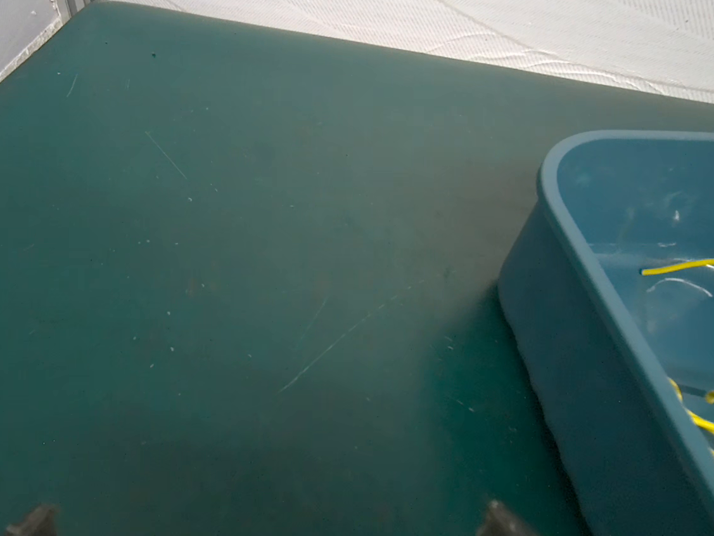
What depth does the camera see the spot at (x=298, y=533) at? Round it.
14 centimeters
How far does the spot at (x=216, y=526) sit from the spot at (x=298, y=533)? Round it.
3 centimeters
Who's closer to the camera, the spot at (x=344, y=497) or the spot at (x=314, y=354)?
The spot at (x=344, y=497)
Is distance camera to the spot at (x=485, y=398) smaller than 8.5 centimeters? Write 1 for yes and 0 for no.
0
distance camera the spot at (x=315, y=522)
Round it.
15 centimeters
Which is nearer in depth, the spot at (x=559, y=311) or the spot at (x=216, y=526)?
The spot at (x=216, y=526)
Say how far the spot at (x=315, y=522) is from the spot at (x=485, y=398). Round it.
9 centimeters
